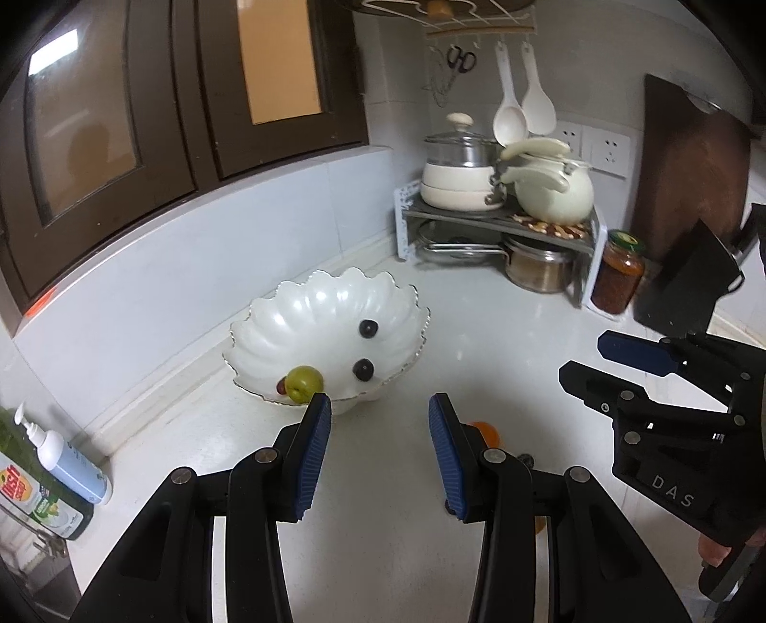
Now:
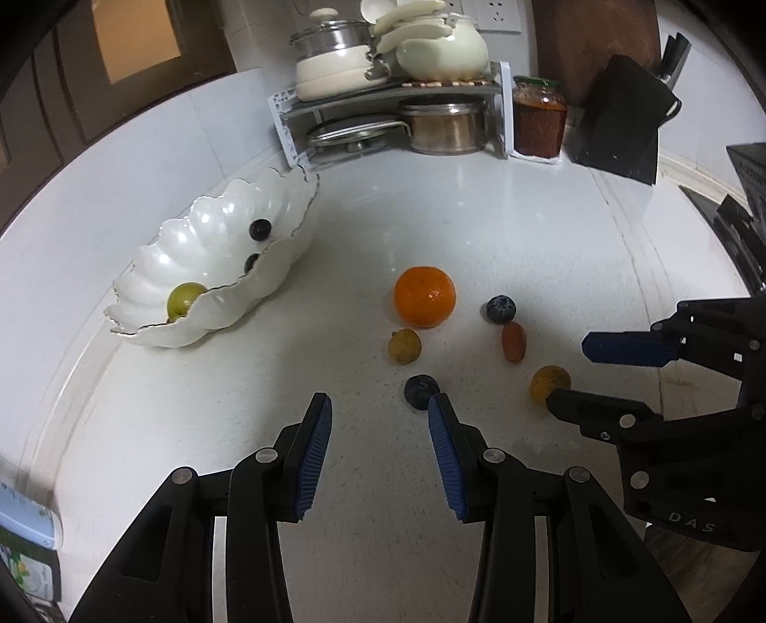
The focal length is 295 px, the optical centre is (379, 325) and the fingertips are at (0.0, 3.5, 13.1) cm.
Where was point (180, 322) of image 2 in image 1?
[299, 403]
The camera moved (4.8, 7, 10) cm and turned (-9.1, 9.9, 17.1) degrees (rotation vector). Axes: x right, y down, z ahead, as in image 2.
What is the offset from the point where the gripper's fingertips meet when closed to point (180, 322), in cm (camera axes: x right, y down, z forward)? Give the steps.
Match in image 1: (299, 403)
Lens distortion: too large to triangulate
Depth by eye ≈ 18.7 cm
Right of the camera ≈ -15.2 cm
Down from the camera ≈ -0.2 cm
Offset = (right, down, depth) − fingertips = (-15.2, -0.2, 18.7) − (0.0, 3.5, 13.1) = (-15.2, -3.7, 5.6) cm
Would the fingertips close on that exact spot? no
